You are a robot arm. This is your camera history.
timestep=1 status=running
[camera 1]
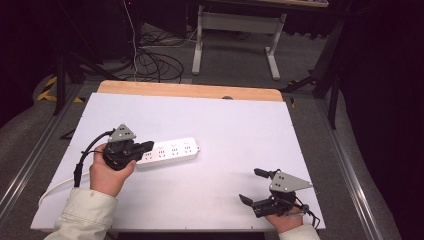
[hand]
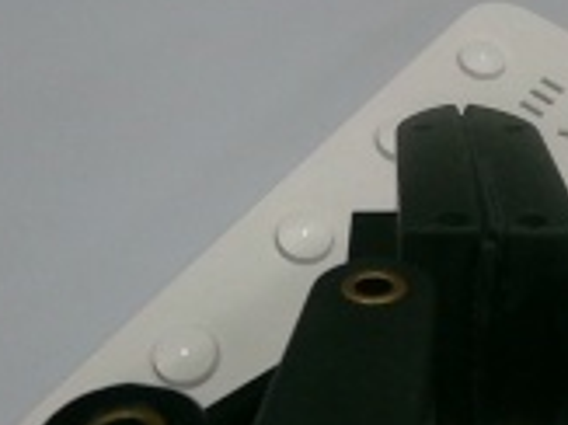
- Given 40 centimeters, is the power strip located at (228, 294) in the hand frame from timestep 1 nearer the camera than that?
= yep
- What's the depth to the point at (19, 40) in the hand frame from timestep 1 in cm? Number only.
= 28.9
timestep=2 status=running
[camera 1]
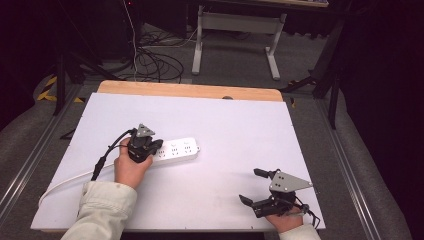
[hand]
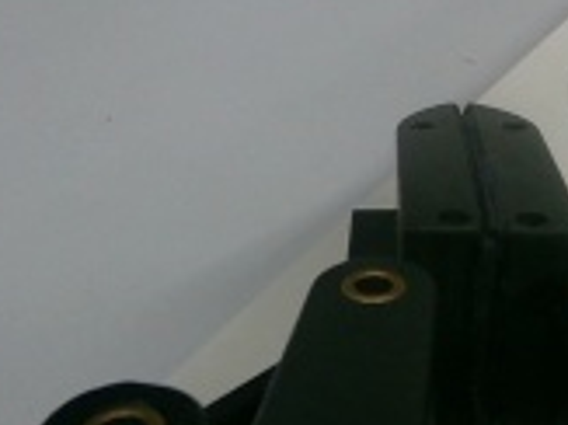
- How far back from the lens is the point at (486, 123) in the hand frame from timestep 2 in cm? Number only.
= 10.4
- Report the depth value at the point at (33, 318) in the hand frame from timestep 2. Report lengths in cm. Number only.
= 14.7
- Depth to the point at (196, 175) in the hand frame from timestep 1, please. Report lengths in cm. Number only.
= 25.0
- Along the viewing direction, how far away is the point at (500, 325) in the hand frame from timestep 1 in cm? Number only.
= 8.3
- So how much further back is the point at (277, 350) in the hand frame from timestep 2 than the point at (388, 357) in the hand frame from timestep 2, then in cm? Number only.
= 4.0
